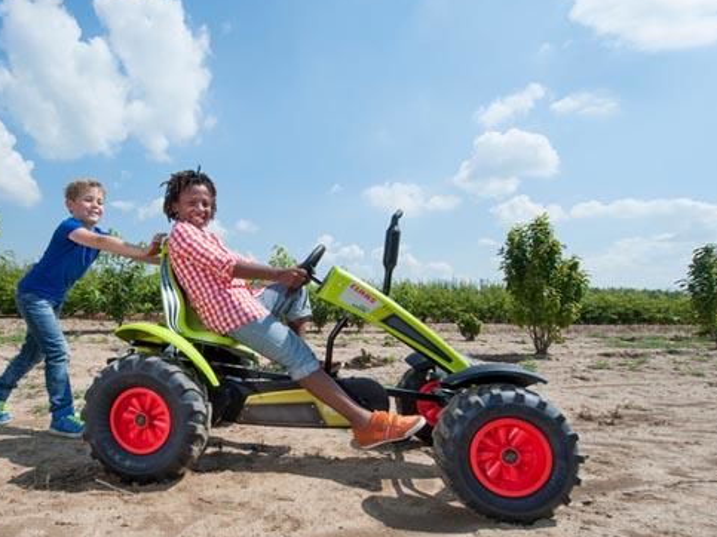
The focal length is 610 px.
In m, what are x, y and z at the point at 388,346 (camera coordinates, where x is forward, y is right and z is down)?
(11.22, 0.53, 1.42)

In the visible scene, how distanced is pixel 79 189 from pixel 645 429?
467cm

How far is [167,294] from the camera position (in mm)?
3617

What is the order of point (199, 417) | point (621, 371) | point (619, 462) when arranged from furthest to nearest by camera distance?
point (621, 371) > point (619, 462) > point (199, 417)

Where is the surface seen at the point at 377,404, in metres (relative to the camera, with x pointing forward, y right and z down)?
(3.60, 0.11, 0.79)

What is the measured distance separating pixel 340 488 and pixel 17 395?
13.4 ft

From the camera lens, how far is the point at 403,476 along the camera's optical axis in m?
3.54

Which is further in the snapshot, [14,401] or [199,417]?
[14,401]

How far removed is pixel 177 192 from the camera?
12.8 ft

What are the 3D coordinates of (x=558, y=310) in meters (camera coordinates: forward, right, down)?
(10.88, 3.48, 0.74)

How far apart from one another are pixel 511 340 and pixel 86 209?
445 inches

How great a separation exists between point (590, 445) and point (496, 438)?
5.43 feet

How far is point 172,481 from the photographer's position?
3320 millimetres

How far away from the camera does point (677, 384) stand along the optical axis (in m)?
7.29

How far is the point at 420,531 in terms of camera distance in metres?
2.77

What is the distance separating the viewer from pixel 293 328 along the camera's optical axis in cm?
413

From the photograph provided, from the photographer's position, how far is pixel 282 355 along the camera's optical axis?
342cm

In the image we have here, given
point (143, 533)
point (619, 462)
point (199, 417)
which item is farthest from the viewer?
point (619, 462)

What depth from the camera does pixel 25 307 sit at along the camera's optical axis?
4330 mm

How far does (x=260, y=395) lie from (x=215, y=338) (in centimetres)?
42

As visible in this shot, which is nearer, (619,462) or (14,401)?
(619,462)

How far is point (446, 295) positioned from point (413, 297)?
5.50 feet
